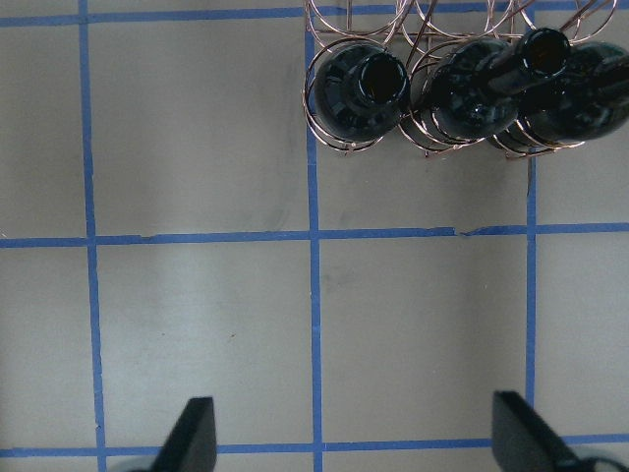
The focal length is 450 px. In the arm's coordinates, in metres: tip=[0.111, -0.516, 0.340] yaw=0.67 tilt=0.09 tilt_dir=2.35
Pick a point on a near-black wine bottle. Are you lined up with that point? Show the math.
Near-black wine bottle: pixel (582, 105)
Going straight down, the gripper lands at: (332, 288)
Offset right in the picture ≈ 0.176 m
Offset up in the picture ≈ 0.149 m
Picture right, in the arm's axes = (cos(yaw), sin(yaw)) = (cos(0.67), sin(0.67)) = (0.784, 0.621)
Picture up, in the arm's axes = (-sin(yaw), cos(yaw)) = (-0.621, 0.784)
Move = offset right * picture right + offset up * picture up = 0.176 * (0.784, 0.621) + 0.149 * (-0.621, 0.784) = (0.045, 0.226) m
New position = tip + move = (0.111, -0.516) + (0.045, 0.226) = (0.156, -0.290) m
Length of the move = sqrt(0.045^2 + 0.226^2) = 0.230 m
Lined up (within 0.02 m)? 0.230 >= 0.02, so no
